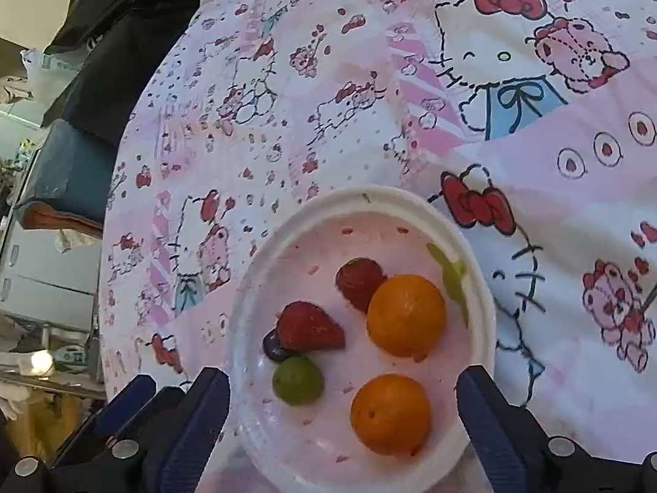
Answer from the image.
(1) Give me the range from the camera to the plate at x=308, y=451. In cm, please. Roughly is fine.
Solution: 23cm
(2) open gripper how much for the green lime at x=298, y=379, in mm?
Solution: 34mm
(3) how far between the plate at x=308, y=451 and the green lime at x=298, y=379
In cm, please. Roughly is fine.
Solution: 5cm
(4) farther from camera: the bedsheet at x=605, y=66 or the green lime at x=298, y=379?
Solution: the green lime
